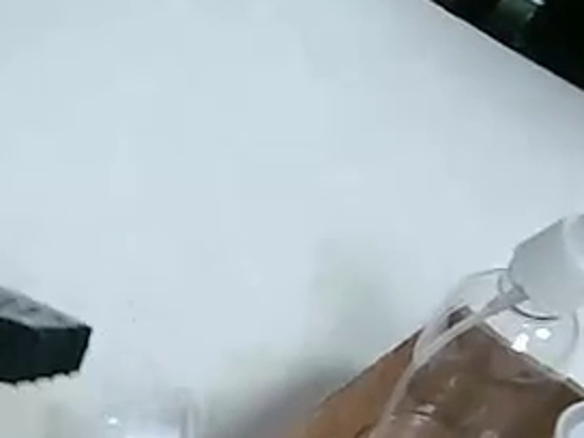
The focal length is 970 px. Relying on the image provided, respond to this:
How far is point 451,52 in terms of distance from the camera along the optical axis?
0.600 metres

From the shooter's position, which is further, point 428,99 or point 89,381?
point 428,99

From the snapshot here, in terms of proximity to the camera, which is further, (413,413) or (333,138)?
(333,138)

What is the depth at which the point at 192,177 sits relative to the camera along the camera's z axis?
1.561 ft

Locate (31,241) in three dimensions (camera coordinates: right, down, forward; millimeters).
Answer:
(-116, 9, 423)

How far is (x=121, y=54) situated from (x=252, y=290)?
0.176 m

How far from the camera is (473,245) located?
18.99 inches

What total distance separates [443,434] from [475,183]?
7.79 inches

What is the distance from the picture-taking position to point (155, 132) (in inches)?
19.45

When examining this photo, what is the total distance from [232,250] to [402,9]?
24.4 centimetres

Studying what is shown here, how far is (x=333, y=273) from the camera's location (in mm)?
449

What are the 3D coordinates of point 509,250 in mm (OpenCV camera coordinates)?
(103, 16, 485)

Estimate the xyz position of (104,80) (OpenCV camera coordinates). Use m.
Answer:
(-0.099, -0.073, 0.514)

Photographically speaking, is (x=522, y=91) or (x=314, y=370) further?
(x=522, y=91)

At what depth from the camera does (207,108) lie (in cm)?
51.6

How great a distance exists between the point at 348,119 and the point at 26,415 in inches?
10.04

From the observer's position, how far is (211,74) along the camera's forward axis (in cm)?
53.9

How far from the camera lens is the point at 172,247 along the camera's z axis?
0.439m

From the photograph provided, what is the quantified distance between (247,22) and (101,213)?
0.185 meters

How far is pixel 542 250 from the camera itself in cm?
28.4
